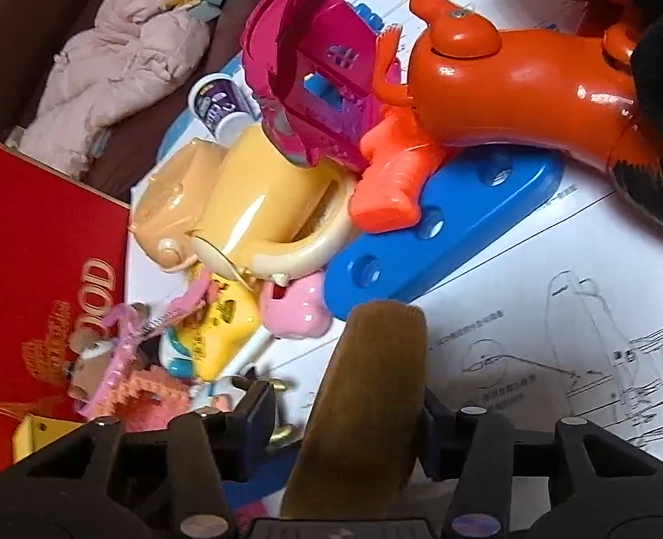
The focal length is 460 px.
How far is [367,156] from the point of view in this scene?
226 mm

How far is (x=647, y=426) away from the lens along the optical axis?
134mm

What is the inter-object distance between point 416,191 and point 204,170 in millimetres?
166

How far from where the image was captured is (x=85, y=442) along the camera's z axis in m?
0.075

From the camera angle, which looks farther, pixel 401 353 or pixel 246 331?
pixel 246 331

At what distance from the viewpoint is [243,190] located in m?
0.251

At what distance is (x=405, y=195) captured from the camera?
193mm

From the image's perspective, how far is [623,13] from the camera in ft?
0.432

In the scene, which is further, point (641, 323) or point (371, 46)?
point (371, 46)

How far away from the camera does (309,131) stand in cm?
19.9

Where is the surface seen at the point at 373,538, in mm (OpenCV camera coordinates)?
(6, 36, 55)

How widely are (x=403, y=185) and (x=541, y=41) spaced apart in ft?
0.279

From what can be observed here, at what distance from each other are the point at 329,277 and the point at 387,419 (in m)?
0.133

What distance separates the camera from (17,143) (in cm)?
84.8

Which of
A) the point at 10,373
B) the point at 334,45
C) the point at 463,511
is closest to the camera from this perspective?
the point at 463,511

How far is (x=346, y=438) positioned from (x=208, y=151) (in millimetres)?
260

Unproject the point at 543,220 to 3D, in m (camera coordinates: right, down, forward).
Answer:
(0.091, -0.022, 0.186)

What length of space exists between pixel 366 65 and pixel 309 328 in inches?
6.37

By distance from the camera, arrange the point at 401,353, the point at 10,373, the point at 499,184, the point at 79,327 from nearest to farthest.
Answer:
1. the point at 401,353
2. the point at 499,184
3. the point at 10,373
4. the point at 79,327

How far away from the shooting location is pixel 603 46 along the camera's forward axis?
13.4 cm

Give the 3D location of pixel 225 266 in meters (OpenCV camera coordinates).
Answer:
(-0.058, -0.002, 0.250)

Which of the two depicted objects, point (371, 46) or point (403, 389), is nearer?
point (403, 389)

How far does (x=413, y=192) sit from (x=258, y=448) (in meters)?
0.128
